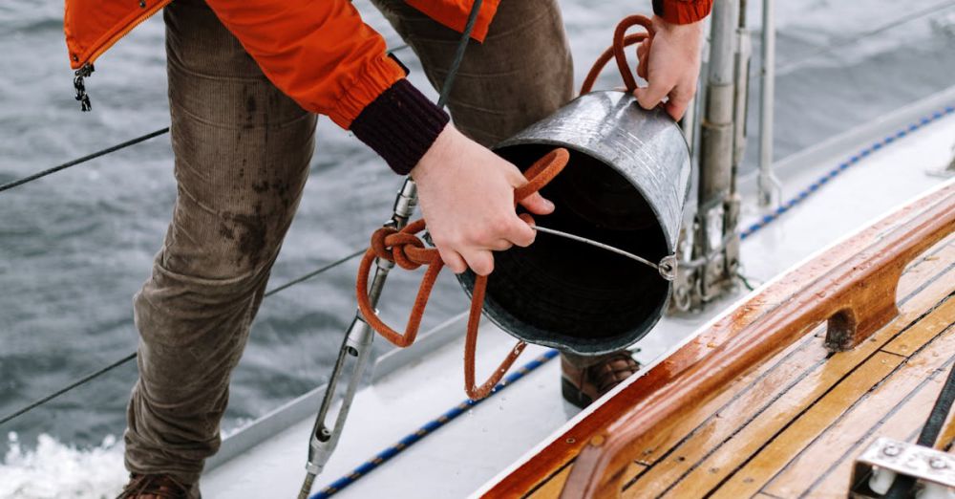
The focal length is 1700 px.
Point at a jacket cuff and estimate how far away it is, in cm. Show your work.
Location: (400, 125)
Opposite edges: (365, 142), (438, 107)
Apparent size = √((438 − 365)² + (142 − 107)²) = 81 px
True size ≈ 7.6 cm
Depth = focal length × true size ÷ apparent size = 1700 × 7.6 ÷ 81 = 159.5 cm
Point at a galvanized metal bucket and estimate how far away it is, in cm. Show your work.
Location: (600, 209)
Opposite edges: (556, 347), (634, 98)
Apparent size = √((634 − 556)² + (347 − 98)²) = 261 px
True size ≈ 28.8 cm
Depth = focal length × true size ÷ apparent size = 1700 × 28.8 ÷ 261 = 187.6 cm
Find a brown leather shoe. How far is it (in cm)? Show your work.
Location: (595, 378)
Opposite edges: (561, 391), (637, 362)
Apparent size = √((637 − 561)² + (391 − 362)²) = 81 px
True size ≈ 10.1 cm
Depth = focal length × true size ÷ apparent size = 1700 × 10.1 ÷ 81 = 212.0 cm
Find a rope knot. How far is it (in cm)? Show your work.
Location: (400, 249)
Opposite edges: (371, 236), (432, 261)
Apparent size = √((432 − 371)² + (261 − 236)²) = 66 px
True size ≈ 6.3 cm
Depth = focal length × true size ÷ apparent size = 1700 × 6.3 ÷ 66 = 162.3 cm
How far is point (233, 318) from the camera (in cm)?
188.9
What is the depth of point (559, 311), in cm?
189.3
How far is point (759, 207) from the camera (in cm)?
277.1
